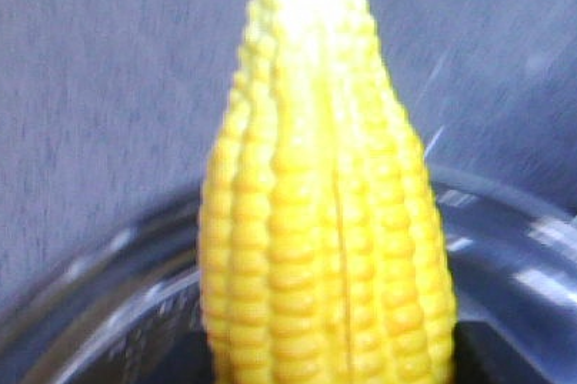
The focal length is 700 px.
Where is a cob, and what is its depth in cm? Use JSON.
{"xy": [329, 301], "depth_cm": 9.7}
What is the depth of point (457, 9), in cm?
47.7
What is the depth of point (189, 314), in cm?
18.6
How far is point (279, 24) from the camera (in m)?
0.103
